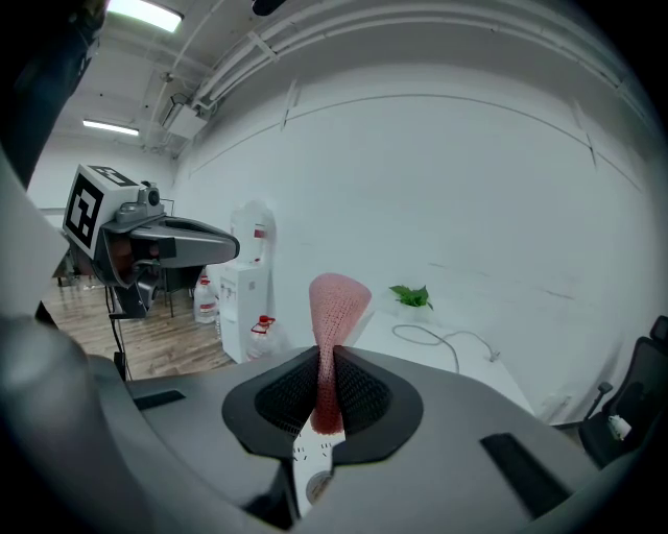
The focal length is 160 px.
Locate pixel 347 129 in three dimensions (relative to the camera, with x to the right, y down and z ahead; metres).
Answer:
(0.103, -0.965, 0.893)

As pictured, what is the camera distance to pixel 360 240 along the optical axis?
0.91m

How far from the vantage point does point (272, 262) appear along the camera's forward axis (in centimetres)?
123.6

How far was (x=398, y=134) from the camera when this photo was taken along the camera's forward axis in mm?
763

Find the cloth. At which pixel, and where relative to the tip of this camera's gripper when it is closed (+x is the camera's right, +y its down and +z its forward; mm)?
[336, 308], offset (10, -23, 12)

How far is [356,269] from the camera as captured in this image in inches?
36.39

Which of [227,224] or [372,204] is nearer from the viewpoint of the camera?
[372,204]

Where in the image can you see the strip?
(327, 401)

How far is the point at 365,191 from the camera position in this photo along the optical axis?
875 mm

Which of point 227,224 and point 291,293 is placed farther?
point 227,224

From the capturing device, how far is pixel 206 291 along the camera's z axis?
5.144 ft

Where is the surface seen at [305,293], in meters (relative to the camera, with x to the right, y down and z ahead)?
(-0.190, 0.178, 1.103)

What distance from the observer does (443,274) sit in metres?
0.72

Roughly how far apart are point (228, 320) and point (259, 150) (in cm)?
160.8

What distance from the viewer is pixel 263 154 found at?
1.25 meters

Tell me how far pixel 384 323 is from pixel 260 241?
3.461 feet

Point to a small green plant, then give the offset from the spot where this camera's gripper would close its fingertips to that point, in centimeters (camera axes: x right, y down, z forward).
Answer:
(412, 297), offset (39.7, 8.9, 60.6)

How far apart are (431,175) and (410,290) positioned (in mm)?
640

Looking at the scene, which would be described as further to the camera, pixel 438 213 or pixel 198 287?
pixel 198 287

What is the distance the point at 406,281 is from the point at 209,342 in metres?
1.86
